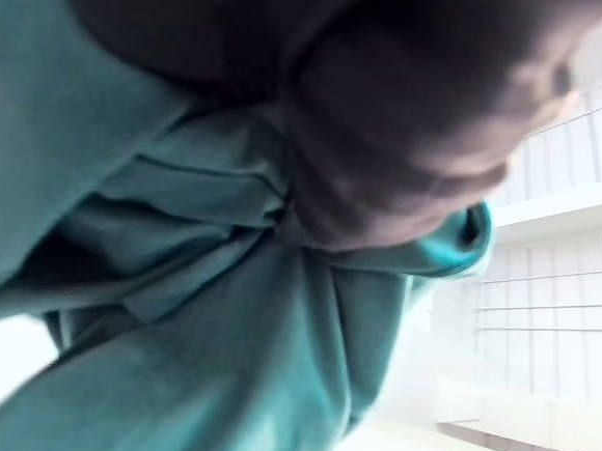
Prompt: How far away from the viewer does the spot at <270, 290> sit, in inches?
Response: about 3.5 in

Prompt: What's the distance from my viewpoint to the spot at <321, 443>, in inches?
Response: about 3.6 in

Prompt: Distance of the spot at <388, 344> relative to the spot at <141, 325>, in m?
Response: about 0.073 m

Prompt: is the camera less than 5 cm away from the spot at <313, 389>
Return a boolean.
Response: false

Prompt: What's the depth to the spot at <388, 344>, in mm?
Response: about 98 mm

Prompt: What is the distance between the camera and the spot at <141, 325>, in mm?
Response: about 84 mm

